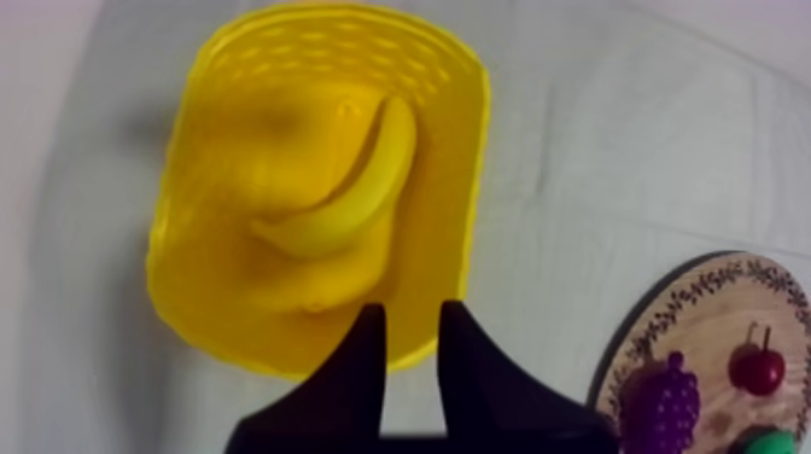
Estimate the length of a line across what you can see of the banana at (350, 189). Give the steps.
Physical size ≈ 14.7 cm
Opposite edges: (282, 251), (416, 130)
Size in the image = √((416 − 282)² + (251 − 130)²) = 181 px
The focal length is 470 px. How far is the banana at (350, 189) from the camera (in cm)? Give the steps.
Depth = focal length × physical size ÷ size in the image = 470 × 14.7 ÷ 181 = 38.2 cm
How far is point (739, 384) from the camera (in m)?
0.36
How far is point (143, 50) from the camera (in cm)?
38.4
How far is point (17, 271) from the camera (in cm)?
35.9
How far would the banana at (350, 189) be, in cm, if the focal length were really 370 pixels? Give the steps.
Depth = focal length × physical size ÷ size in the image = 370 × 14.7 ÷ 181 = 30.0 cm
